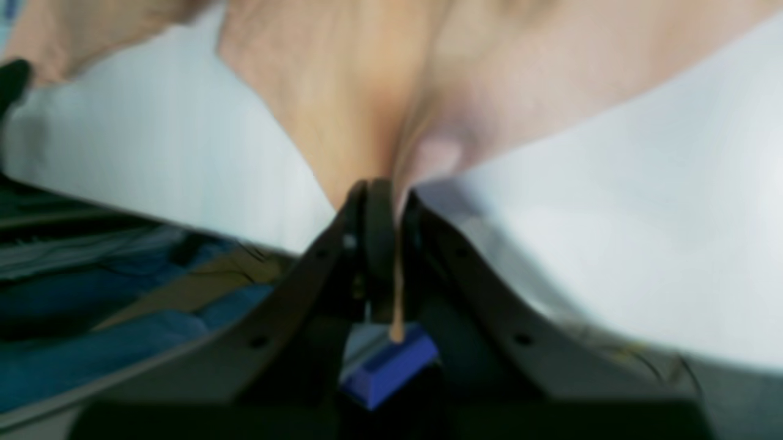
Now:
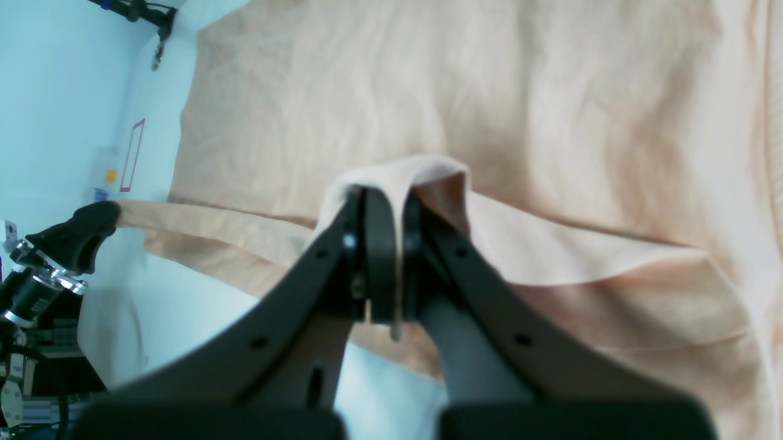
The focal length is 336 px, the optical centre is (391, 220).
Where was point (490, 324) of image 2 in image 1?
on the gripper
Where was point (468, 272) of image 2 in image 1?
on the gripper
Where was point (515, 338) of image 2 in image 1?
on the gripper
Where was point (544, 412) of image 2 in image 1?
on the gripper
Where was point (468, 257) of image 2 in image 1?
on the gripper
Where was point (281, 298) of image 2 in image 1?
on the gripper
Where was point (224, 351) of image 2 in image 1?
on the gripper
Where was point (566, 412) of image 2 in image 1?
on the gripper
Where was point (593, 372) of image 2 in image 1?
on the gripper
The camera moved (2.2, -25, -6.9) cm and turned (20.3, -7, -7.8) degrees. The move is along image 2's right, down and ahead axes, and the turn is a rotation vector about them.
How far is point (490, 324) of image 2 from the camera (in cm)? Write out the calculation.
Match in image 1: it moves with the camera, so can't triangulate
Depth ≈ 6.1 cm
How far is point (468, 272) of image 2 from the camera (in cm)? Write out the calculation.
Match in image 1: it moves with the camera, so can't triangulate
Depth ≈ 7.6 cm
